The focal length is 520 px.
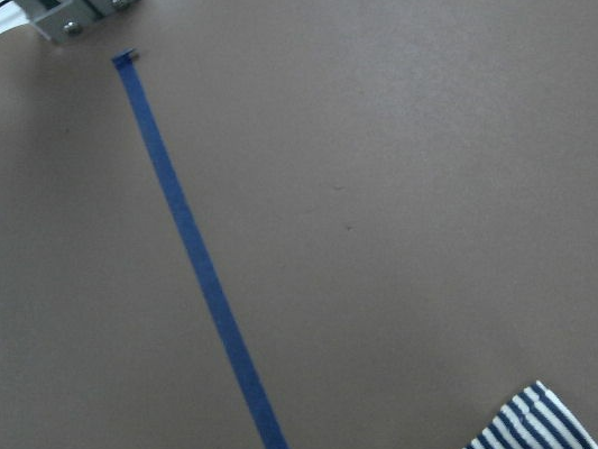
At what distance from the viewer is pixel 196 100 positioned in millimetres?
291

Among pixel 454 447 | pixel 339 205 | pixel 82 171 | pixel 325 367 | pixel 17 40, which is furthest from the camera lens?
pixel 17 40

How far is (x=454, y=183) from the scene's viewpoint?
0.805ft

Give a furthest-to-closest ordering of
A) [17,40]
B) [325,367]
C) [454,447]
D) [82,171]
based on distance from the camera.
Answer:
1. [17,40]
2. [82,171]
3. [325,367]
4. [454,447]

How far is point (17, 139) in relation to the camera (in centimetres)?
31.1

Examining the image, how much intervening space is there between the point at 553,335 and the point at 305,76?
0.578 feet

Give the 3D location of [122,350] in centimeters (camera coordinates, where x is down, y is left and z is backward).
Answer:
(6.2, 8.6, -26.0)

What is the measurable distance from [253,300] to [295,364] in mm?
37

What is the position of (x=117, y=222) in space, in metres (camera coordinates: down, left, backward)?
(-0.001, 0.097, -0.281)

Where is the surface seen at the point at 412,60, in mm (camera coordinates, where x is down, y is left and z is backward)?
(-87, -60, -269)

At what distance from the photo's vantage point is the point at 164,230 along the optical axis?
0.274 metres

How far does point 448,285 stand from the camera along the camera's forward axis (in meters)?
0.231

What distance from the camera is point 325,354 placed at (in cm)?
23.5

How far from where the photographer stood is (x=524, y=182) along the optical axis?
238 mm

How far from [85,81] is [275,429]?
225 millimetres

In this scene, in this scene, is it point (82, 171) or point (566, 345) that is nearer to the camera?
point (566, 345)

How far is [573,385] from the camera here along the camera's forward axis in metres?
0.208

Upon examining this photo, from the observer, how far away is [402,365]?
0.225 m

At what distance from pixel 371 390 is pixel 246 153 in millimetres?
134

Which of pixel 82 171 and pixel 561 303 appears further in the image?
pixel 82 171

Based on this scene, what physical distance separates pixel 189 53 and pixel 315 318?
0.170 m

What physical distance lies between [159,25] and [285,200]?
14.0 centimetres
